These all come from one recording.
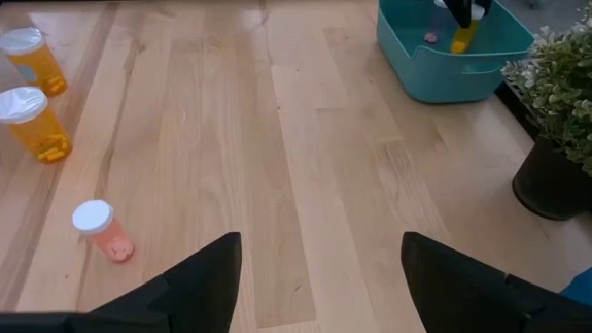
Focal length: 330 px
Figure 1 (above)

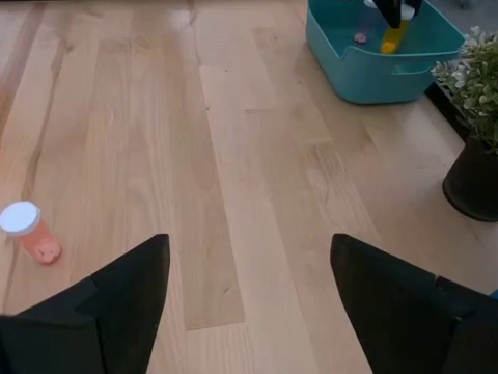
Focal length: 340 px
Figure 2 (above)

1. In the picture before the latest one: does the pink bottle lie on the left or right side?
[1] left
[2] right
1
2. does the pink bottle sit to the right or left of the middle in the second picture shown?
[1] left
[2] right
1
